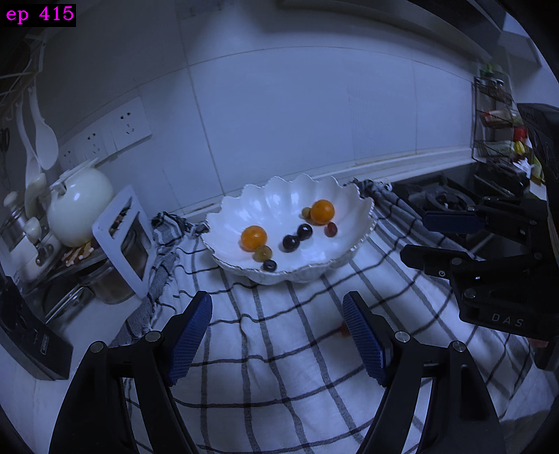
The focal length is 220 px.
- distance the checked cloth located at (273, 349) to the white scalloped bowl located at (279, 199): 31.1 centimeters
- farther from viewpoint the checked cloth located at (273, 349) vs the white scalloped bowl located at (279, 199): the white scalloped bowl
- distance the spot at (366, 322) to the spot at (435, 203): 36.2 centimeters
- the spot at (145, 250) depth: 40.4 centimeters
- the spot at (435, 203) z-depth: 31.8 centimeters
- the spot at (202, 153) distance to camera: 40.3 centimeters
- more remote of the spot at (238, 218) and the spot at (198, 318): the spot at (238, 218)
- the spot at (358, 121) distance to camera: 45.0 centimeters
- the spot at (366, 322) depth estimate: 8.4 centimeters
